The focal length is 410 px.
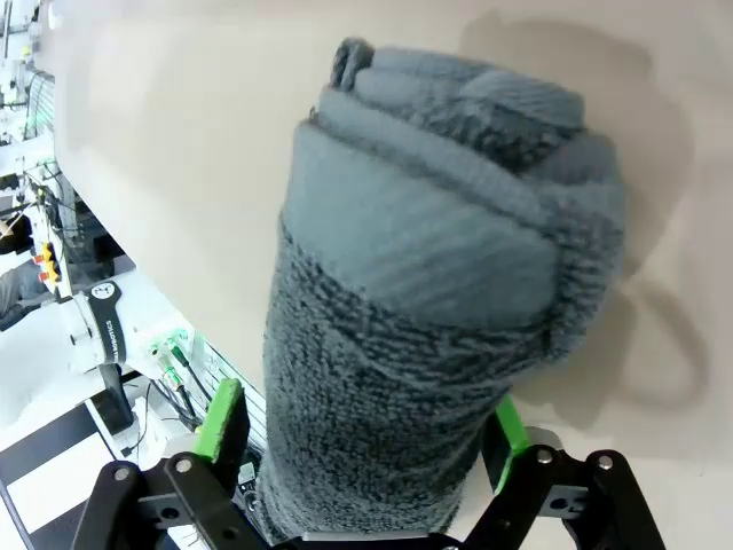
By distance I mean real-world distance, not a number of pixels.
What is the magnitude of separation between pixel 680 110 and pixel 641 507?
0.330ft

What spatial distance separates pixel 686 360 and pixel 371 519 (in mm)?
105

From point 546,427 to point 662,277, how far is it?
0.068 meters

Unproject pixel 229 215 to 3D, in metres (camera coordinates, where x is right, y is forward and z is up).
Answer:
(-0.076, 0.220, 0.037)

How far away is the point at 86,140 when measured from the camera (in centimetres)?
37.1

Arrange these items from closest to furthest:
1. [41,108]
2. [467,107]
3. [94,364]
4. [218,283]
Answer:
[467,107], [218,283], [94,364], [41,108]

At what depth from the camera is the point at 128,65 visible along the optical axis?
26.5cm

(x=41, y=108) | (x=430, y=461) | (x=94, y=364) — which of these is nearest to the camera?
(x=430, y=461)

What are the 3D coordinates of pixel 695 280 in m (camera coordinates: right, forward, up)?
(0.093, 0.092, 0.001)

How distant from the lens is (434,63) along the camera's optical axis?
6.8 centimetres

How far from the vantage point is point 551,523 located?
144mm

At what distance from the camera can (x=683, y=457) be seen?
10.3cm

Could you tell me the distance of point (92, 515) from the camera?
2.73 inches

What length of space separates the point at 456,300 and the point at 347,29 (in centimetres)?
12.8

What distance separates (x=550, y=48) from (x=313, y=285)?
96 mm

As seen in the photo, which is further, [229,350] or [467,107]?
[229,350]

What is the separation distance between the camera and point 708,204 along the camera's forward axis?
0.085m

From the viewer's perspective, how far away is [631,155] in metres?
0.096

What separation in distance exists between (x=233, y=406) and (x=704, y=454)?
6.25 inches

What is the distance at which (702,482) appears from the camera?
0.099m

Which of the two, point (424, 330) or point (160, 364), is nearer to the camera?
point (424, 330)

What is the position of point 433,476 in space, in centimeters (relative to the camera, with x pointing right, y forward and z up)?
(1.7, 9.7, -4.9)

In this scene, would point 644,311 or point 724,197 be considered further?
point 644,311
